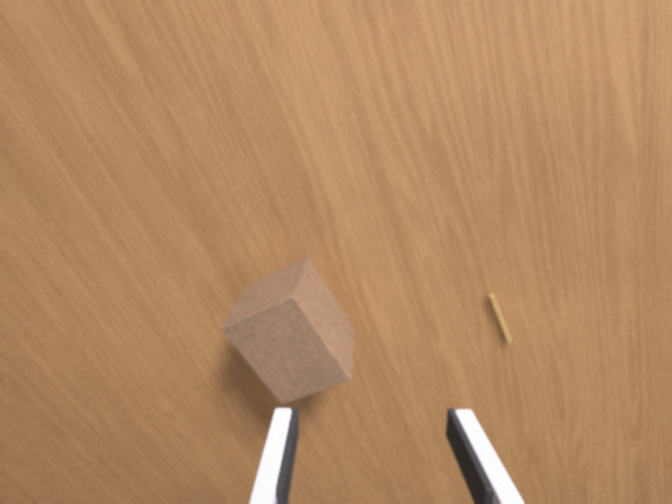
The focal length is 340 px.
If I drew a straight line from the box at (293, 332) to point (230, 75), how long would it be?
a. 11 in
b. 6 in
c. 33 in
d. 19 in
b

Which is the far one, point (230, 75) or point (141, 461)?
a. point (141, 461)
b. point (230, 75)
a

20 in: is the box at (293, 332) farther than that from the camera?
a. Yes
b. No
b

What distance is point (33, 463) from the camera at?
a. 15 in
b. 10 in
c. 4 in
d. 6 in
a

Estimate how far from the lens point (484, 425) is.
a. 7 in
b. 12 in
b

